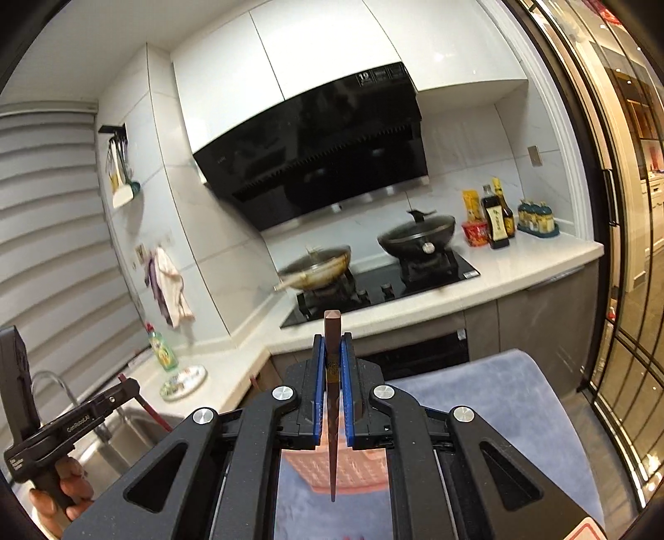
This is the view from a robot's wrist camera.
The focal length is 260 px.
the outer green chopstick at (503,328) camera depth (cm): outer green chopstick not visible
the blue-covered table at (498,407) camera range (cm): 36.3
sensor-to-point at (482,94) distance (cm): 77.6
